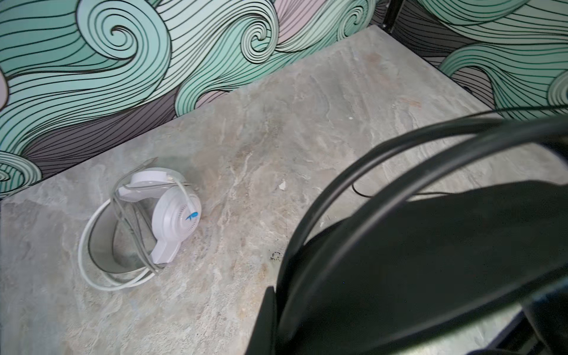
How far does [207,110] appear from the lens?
1.773ft

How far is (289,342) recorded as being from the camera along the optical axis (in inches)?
2.41

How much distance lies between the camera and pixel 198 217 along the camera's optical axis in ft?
1.297

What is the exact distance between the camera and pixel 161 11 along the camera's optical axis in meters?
0.389

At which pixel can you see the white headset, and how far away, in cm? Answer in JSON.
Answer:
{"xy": [175, 215], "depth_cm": 33.4}

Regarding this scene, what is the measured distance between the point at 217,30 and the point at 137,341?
1.975 feet

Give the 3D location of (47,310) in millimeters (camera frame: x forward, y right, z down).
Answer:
(359, -422, 216)

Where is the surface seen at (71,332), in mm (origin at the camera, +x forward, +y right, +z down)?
(343, -362, 243)

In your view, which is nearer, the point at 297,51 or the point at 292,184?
the point at 292,184

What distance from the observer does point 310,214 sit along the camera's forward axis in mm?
81

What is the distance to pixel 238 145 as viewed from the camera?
49.0 cm

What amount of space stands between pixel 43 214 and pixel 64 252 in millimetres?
110

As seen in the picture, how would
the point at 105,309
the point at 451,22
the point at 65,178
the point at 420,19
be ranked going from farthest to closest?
the point at 420,19 → the point at 451,22 → the point at 65,178 → the point at 105,309

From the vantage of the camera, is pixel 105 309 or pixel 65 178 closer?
pixel 105 309

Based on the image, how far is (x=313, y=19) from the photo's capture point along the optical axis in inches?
22.24

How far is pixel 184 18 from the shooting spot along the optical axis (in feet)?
1.358

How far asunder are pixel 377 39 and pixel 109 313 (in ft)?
3.075

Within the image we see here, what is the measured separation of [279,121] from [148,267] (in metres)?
0.400
